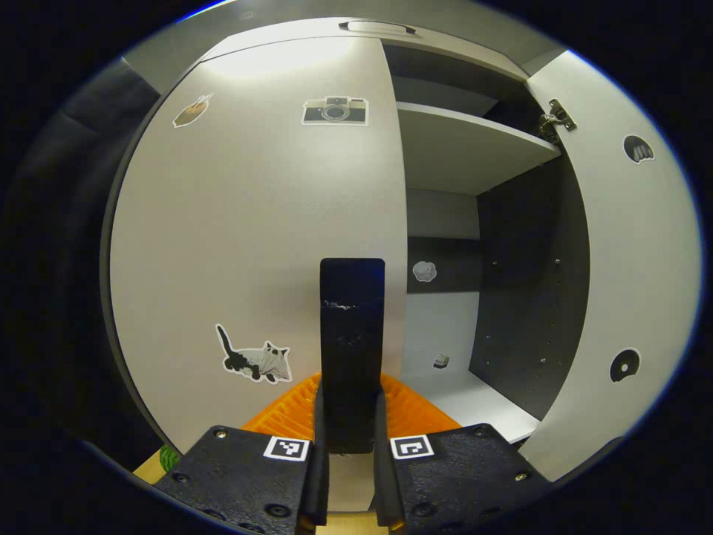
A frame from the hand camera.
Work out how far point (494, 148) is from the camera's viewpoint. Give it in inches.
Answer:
I'd say 9.0 in.
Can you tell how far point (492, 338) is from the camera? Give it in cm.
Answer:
39.1 cm.
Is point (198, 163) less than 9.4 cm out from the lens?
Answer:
no
